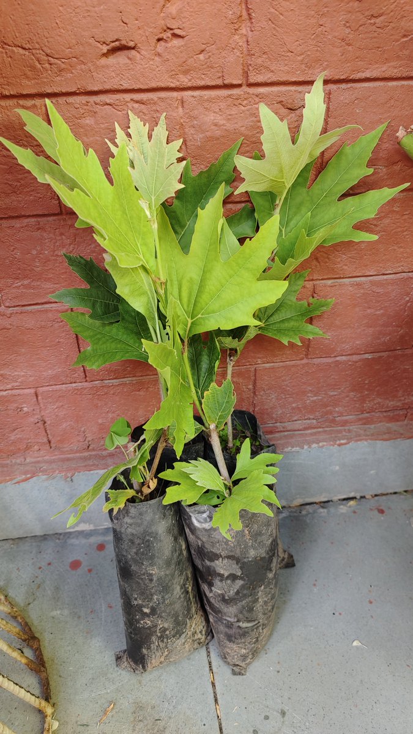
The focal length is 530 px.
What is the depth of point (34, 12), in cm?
65.2
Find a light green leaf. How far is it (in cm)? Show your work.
Pixel: (104, 197)
Opposite edges: (47, 103), (153, 271)
Apparent size = √((153 - 47)² + (271 - 103)²) = 199 px
Actual size ≈ 19.0 cm
Distance from the camera = focal length · actual size / apparent size = 530 · 19.0 / 199 = 50.6 cm
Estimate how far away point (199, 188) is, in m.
0.696
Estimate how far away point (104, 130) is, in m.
0.725
